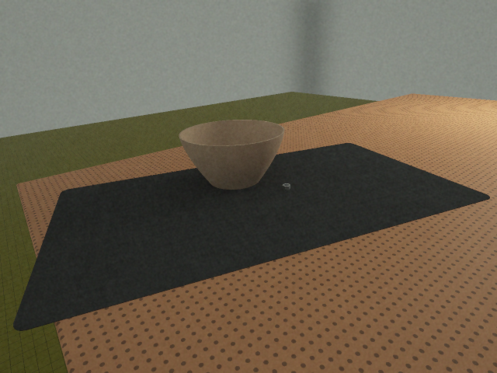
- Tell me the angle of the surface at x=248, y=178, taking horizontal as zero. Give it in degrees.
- 58 deg
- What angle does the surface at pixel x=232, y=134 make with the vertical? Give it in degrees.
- 23 deg
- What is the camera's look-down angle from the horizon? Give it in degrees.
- 24 deg
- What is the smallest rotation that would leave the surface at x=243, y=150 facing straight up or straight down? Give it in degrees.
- 76 deg
